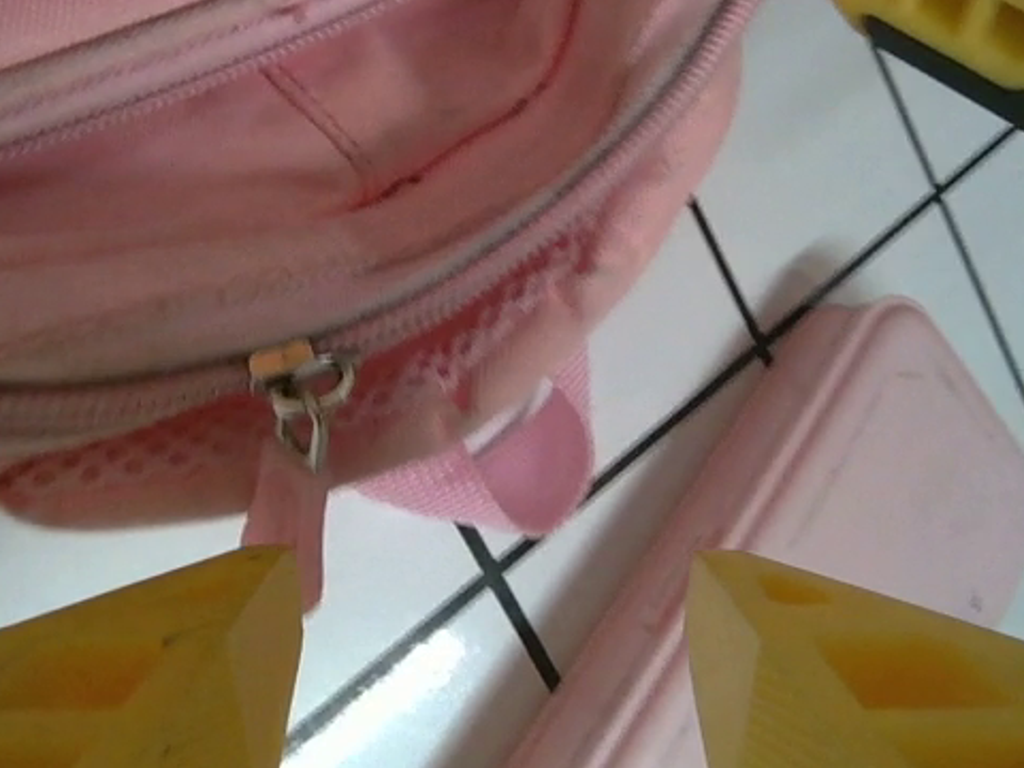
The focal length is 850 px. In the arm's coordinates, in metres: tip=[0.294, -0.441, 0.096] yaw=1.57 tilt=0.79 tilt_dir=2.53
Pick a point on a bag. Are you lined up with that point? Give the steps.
Bag: at (250, 101)
Going straight down, the gripper lands at: (275, 516)
Error right in the picture ≈ -0.014 m
Error up in the picture ≈ 0.076 m
Picture right, in the arm's axes = (cos(yaw), sin(yaw)) = (cos(1.57), sin(1.57)) = (0.001, 1.000)
Picture up, in the arm's axes = (-sin(yaw), cos(yaw)) = (-1.000, 0.001)
Move = error right × picture right + error up × picture up = -0.014 × (0.001, 1.000) + 0.076 × (-1.000, 0.001) = (-0.076, -0.014) m
Goal = tip + move = (0.294, -0.441) + (-0.076, -0.014) = (0.218, -0.455) m
Length of the move = √((-0.076)² + (-0.014)²) = 0.077 m
Lined up (within 0.02 m)? 0.077 ≥ 0.02, so no
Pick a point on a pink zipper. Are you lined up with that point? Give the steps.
Pink zipper: at (84, 410)
Going straight down, the gripper lands at: (275, 516)
Error right in the picture ≈ -0.038 m
Error up in the picture ≈ 0.020 m
Picture right, in the arm's axes = (cos(yaw), sin(yaw)) = (cos(1.57), sin(1.57)) = (0.001, 1.000)
Picture up, in the arm's axes = (-sin(yaw), cos(yaw)) = (-1.000, 0.001)
Move = error right × picture right + error up × picture up = -0.038 × (0.001, 1.000) + 0.020 × (-1.000, 0.001) = (-0.020, -0.038) m
Goal = tip + move = (0.294, -0.441) + (-0.020, -0.038) = (0.274, -0.479) m
Length of the move = √((-0.020)² + (-0.038)²) = 0.043 m
Lined up (within 0.02 m)? 0.043 ≥ 0.02, so no
